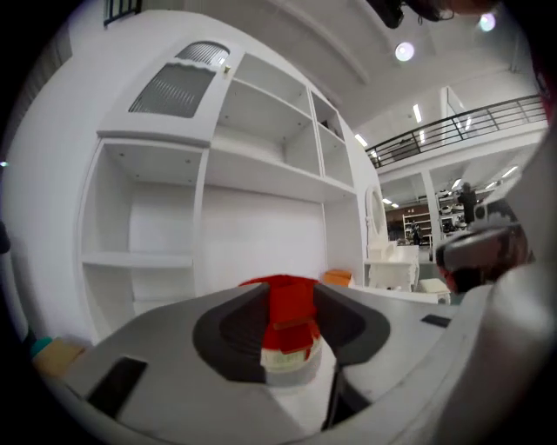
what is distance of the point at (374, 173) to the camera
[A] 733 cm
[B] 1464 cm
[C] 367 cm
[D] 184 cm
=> [D] 184 cm
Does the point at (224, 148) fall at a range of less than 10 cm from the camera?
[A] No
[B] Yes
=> [A] No
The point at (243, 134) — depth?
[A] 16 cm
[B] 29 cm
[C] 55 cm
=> [C] 55 cm
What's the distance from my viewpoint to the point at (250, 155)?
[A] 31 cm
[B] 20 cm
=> [A] 31 cm
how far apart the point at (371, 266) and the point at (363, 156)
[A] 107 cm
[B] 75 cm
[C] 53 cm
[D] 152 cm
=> [D] 152 cm
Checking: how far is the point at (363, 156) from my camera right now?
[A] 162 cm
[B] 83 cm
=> [A] 162 cm
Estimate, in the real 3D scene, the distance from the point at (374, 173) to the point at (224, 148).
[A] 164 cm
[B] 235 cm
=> [B] 235 cm
